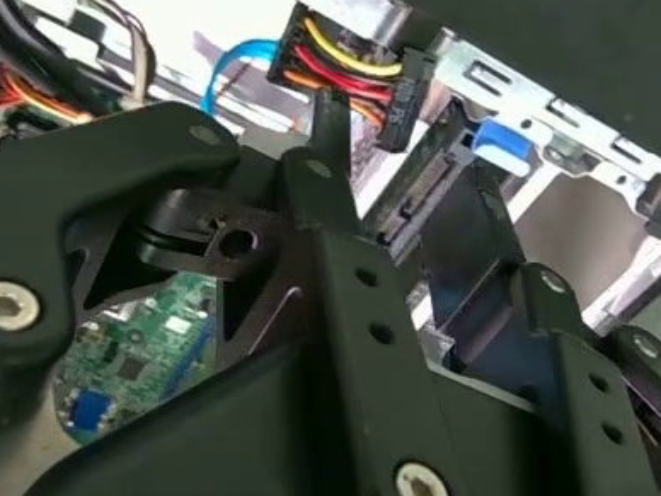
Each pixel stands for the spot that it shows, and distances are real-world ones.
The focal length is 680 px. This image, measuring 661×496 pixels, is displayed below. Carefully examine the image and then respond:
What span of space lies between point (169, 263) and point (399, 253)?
0.12 meters

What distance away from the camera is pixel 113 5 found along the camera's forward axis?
28.1cm

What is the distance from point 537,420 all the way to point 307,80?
0.11 metres

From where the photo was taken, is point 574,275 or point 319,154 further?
point 574,275

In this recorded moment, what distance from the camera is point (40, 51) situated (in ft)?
0.76

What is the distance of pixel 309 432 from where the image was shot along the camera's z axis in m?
0.08

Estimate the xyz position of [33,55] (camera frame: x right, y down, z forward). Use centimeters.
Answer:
(-10.3, -6.7, 23.1)

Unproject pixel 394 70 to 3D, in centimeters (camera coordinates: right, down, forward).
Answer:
(1.5, -4.2, 15.8)

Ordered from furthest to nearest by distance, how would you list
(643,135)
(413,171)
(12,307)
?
1. (413,171)
2. (643,135)
3. (12,307)

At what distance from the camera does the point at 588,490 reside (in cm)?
7.9

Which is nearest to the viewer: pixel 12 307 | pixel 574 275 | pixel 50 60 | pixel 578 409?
pixel 12 307

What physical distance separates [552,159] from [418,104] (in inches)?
2.30

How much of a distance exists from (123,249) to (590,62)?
0.12 meters

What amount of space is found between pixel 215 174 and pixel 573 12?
0.09 meters

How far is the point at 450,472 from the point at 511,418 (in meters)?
0.03

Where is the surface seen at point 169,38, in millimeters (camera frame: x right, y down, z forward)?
(-81, -106, 335)

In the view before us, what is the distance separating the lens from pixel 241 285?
119 mm

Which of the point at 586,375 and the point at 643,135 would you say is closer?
the point at 586,375

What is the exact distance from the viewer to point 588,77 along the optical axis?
0.522 ft

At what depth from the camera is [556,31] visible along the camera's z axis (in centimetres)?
15.3

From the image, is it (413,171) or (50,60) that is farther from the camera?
(50,60)

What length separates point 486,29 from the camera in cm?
15.3

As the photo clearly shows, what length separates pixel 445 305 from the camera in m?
0.14
